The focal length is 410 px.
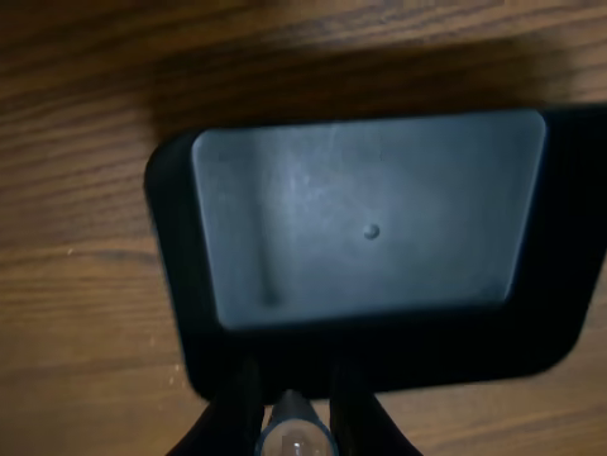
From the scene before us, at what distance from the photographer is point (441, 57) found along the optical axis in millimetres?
173

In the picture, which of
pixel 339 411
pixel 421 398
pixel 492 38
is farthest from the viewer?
pixel 421 398

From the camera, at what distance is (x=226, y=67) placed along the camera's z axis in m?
0.16

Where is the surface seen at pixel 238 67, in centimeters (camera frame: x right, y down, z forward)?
(-2.6, -6.5, 16.5)

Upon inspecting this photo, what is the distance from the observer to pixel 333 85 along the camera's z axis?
17.2 cm

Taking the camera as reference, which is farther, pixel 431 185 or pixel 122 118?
pixel 431 185

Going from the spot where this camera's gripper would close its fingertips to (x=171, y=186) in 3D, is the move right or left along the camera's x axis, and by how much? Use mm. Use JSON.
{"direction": "left", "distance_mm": 51}

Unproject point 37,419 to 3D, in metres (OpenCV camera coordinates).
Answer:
(-0.156, 0.112, 0.234)

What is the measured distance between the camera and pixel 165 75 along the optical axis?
0.534 feet

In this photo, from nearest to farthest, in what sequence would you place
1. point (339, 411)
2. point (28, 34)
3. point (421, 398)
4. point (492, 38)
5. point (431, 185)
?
1. point (339, 411)
2. point (28, 34)
3. point (492, 38)
4. point (431, 185)
5. point (421, 398)

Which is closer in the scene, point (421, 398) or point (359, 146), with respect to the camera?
point (359, 146)

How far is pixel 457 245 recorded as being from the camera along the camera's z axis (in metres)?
0.21

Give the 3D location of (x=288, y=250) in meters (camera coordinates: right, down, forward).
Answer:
(-0.007, 0.011, 0.201)

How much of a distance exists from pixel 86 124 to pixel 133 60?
3.4cm

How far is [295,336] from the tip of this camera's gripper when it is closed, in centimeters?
12.6

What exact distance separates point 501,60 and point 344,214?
0.310 feet

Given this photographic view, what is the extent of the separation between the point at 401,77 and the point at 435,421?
8.77 inches

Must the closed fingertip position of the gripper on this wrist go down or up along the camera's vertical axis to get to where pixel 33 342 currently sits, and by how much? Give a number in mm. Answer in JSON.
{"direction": "down", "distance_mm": 24}

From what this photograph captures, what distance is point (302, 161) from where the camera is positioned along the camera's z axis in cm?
18.2

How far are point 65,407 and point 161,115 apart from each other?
7.15 inches

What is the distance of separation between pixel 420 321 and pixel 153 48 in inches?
7.33

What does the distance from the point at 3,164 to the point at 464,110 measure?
0.660 ft

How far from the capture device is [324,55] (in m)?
0.17

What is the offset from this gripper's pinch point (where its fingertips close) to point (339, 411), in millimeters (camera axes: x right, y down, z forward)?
(9, -3, -22)

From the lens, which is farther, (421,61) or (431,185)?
(431,185)

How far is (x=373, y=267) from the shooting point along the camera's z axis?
212 millimetres

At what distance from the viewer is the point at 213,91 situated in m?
0.17
